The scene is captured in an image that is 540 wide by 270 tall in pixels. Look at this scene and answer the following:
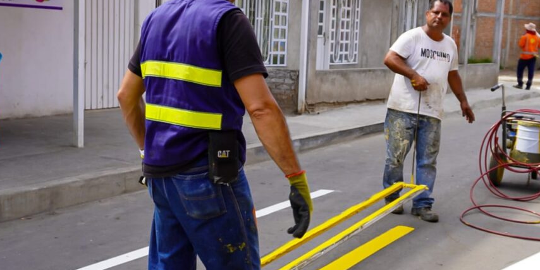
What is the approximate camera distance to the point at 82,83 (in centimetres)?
902

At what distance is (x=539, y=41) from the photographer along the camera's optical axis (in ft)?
70.0

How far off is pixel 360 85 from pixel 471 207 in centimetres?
862

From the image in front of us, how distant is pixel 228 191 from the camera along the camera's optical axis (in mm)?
3067

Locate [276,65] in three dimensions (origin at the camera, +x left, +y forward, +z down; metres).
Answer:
(-0.13, 16.02, -1.50)

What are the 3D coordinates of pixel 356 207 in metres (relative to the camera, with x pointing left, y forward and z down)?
(-0.67, 5.69, 0.56)

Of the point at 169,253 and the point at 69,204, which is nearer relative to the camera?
the point at 169,253

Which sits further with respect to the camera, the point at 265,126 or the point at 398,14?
the point at 398,14

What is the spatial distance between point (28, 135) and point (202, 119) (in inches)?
280

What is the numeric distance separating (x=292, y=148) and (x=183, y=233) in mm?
606

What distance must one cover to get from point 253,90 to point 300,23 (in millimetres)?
13711

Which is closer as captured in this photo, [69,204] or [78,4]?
[69,204]

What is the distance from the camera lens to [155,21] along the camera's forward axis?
10.3 ft

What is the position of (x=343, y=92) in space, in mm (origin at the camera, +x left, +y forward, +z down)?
(-1521, 15317, -887)

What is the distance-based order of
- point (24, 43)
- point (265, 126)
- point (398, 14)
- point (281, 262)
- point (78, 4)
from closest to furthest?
point (265, 126)
point (281, 262)
point (78, 4)
point (24, 43)
point (398, 14)

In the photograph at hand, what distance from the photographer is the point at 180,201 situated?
3073 millimetres

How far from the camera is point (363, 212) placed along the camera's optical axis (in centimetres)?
714

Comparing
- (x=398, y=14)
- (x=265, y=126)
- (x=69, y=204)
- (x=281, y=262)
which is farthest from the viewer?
(x=398, y=14)

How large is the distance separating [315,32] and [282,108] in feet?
5.22

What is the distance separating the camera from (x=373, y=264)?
5601mm

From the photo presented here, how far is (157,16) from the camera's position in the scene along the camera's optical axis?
124 inches

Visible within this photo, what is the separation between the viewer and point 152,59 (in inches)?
123

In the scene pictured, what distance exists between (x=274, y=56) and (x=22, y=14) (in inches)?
251
